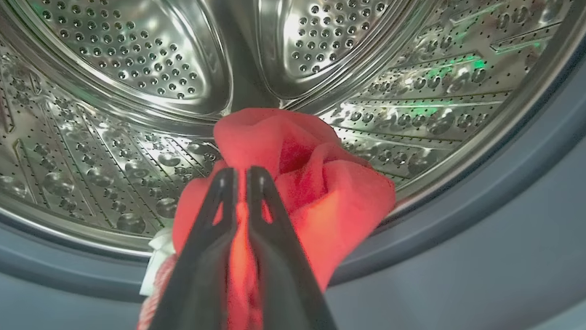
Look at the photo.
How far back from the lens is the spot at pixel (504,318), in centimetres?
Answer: approx. 13.3cm
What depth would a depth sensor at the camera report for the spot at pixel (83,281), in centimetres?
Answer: approx. 17.8cm
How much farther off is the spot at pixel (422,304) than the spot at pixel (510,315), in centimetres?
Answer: approx. 2.1cm
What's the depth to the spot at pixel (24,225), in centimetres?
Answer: approx. 17.5cm
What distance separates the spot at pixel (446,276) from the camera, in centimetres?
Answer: approx. 15.2cm
